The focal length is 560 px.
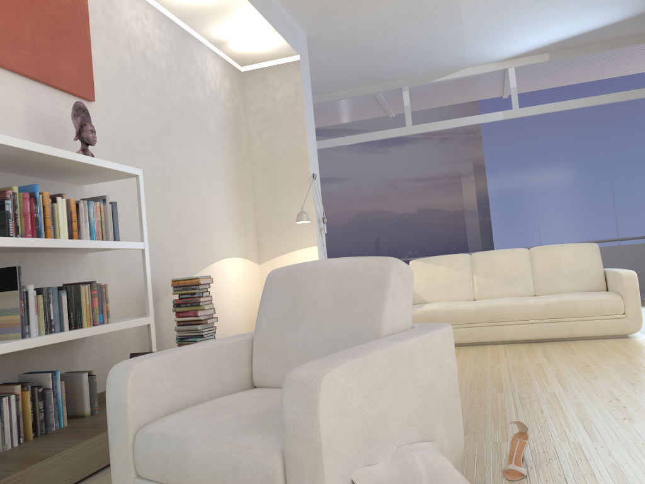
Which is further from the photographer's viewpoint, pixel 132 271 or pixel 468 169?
pixel 468 169

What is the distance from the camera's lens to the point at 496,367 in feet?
13.3

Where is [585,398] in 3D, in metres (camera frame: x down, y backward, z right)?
(0.84, -3.00, 1.41)

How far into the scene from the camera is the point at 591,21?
6.93 meters

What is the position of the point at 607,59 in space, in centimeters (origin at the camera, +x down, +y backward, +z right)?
(-267, -818, 417)

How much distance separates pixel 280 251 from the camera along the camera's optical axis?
6258mm

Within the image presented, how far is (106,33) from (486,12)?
4.31 metres

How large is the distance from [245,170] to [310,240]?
1.07 metres

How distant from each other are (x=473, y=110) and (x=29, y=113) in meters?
14.2

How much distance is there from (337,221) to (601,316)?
884 centimetres

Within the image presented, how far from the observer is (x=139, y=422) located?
1.83 meters

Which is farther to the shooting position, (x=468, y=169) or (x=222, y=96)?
(x=468, y=169)

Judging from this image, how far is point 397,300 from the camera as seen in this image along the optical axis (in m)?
1.99

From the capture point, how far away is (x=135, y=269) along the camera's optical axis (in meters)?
4.11

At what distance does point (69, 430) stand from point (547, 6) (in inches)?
253

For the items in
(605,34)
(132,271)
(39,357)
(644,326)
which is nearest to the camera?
(39,357)

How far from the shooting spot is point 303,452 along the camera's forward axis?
1371mm

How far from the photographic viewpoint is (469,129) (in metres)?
8.23

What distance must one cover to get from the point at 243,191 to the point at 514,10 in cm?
374

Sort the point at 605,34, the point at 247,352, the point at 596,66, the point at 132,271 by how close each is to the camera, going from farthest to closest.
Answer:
the point at 596,66 → the point at 605,34 → the point at 132,271 → the point at 247,352

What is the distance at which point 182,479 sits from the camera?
1628 mm

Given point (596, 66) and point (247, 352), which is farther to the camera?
point (596, 66)

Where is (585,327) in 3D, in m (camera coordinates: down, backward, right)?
(0.74, -4.84, 2.28)
